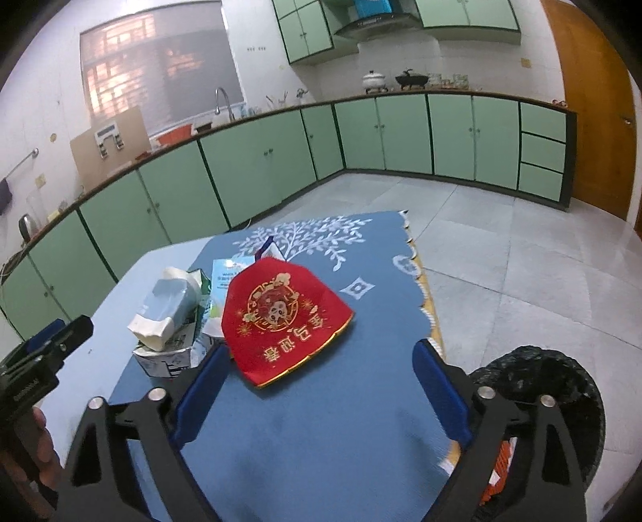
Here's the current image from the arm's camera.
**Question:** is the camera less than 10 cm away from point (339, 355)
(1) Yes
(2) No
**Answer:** 2

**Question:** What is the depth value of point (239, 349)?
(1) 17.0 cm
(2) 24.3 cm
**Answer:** 1

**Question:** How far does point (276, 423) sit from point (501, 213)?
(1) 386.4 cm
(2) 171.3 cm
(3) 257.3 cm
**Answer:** 2

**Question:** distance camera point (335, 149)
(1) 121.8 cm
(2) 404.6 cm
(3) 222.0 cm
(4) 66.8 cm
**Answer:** 3

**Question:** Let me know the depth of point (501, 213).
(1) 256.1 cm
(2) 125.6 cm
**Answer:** 2

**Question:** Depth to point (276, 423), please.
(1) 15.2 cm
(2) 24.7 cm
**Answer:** 1

